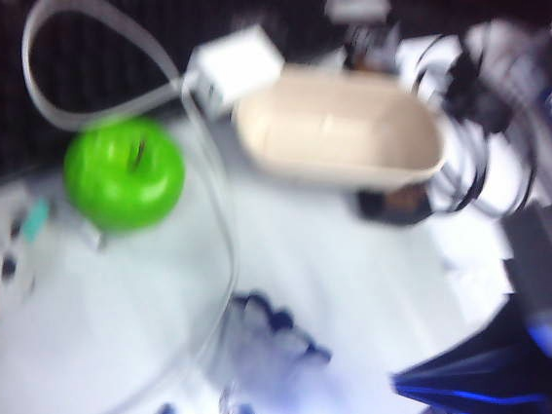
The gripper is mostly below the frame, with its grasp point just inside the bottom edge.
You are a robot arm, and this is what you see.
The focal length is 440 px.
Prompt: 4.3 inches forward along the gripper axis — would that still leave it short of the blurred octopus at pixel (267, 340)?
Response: Yes.

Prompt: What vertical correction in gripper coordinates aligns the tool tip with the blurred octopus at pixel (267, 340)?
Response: 6.8 inches down.

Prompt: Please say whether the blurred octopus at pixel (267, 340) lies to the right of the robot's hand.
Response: Yes.

